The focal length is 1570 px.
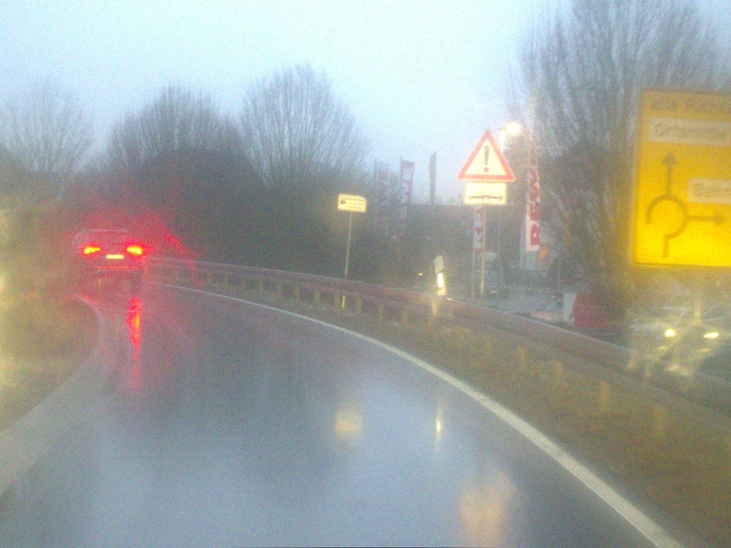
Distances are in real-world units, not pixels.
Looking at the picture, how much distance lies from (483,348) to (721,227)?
744cm

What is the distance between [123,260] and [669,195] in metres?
30.7

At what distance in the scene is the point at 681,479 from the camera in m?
10.6

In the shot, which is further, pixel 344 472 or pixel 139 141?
pixel 139 141

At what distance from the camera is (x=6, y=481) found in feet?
30.9

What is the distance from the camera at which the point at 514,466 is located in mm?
22349

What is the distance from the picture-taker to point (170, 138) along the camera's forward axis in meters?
58.8

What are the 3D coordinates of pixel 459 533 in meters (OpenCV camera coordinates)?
(1.33, 3.67, 22.26)

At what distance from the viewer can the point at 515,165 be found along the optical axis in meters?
22.2

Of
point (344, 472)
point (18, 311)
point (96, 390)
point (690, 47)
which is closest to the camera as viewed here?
point (96, 390)

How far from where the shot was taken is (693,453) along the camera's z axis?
11878mm

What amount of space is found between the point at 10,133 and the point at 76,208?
1.44 meters

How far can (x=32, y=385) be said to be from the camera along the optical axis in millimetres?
14376

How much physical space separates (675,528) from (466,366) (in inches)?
419

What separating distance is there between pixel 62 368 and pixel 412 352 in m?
6.27

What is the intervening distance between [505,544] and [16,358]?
8019 millimetres

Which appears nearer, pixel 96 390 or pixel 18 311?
pixel 96 390

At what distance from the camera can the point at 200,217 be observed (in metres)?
60.5

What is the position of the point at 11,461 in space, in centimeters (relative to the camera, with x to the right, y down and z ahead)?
(-226, 119, 1001)

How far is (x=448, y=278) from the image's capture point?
21.6 meters

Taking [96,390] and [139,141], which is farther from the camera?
[139,141]

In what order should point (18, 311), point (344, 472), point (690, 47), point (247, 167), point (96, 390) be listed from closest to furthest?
point (96, 390) → point (18, 311) → point (690, 47) → point (344, 472) → point (247, 167)

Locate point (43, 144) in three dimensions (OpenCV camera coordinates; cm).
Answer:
(-475, -190, 2307)
